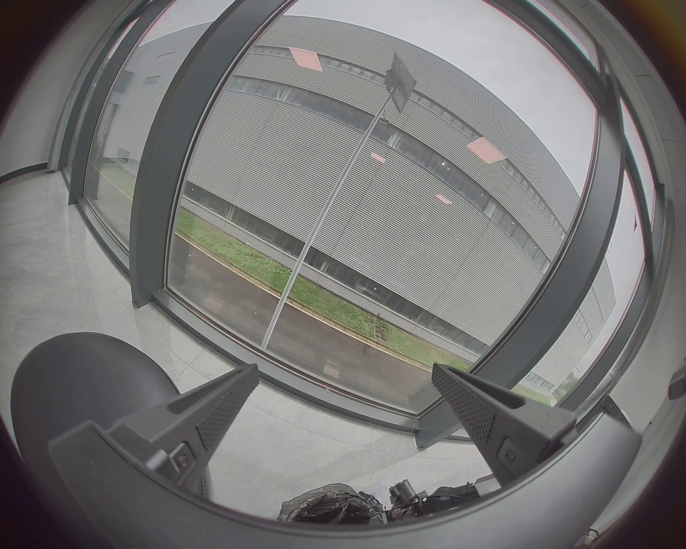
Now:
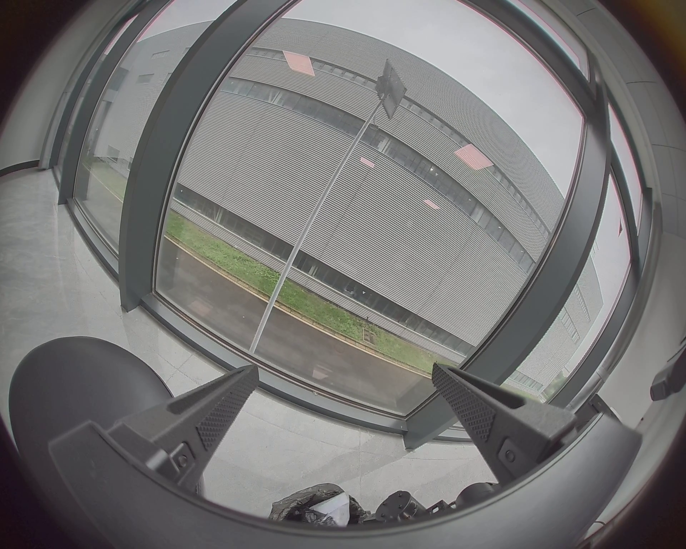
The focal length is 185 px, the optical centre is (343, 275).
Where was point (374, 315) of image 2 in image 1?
[385, 312]
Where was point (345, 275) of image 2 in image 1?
[357, 272]
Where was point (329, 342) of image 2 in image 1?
[341, 339]
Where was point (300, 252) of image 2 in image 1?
[311, 249]
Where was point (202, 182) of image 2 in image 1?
[213, 180]
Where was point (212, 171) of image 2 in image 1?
[222, 170]
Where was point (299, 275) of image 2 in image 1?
[310, 271]
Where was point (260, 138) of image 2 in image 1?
[269, 135]
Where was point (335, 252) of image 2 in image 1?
[347, 248]
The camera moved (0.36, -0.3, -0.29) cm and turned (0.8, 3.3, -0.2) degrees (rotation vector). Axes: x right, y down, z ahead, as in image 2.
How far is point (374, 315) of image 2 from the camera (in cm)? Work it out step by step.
Match in image 1: (385, 312)
Lens distortion: small
Without the rotation = (385, 312) rotated by (-0.8, -3.3, 0.2) degrees = (374, 314)
Disparity in y = 314 - 315 = -1 px, too small to triangulate
Depth by eye ≈ 62.4 cm
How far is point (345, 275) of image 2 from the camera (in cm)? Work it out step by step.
Match in image 1: (357, 272)
Lens distortion: small
Without the rotation = (357, 272) rotated by (-0.8, -3.3, 0.2) degrees = (346, 275)
Disparity in x = 346 - 345 = 1 px, too small to triangulate
Depth by eye ≈ 58.0 cm
